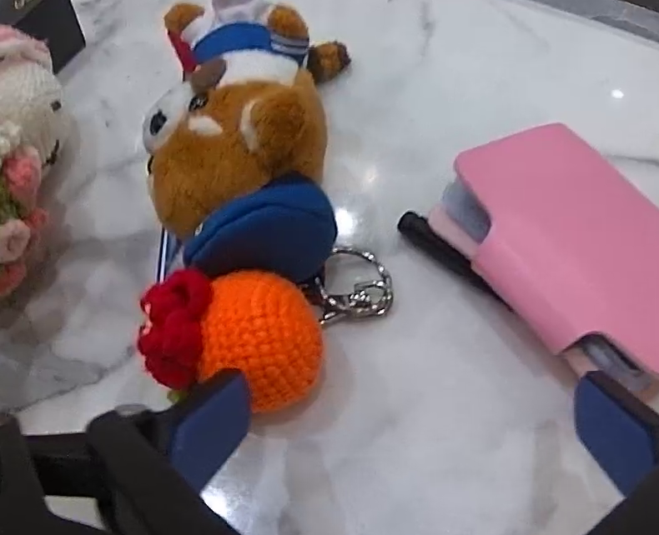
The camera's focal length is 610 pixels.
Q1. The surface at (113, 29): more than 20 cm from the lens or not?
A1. yes

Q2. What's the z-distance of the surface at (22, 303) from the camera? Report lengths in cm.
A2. 22.9 cm

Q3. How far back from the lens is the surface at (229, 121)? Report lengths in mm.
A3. 181 mm

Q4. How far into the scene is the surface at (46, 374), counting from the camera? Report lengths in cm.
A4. 21.2 cm

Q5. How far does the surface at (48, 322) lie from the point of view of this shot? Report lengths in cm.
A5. 22.4 cm

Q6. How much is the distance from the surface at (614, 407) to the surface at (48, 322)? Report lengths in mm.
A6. 198 mm

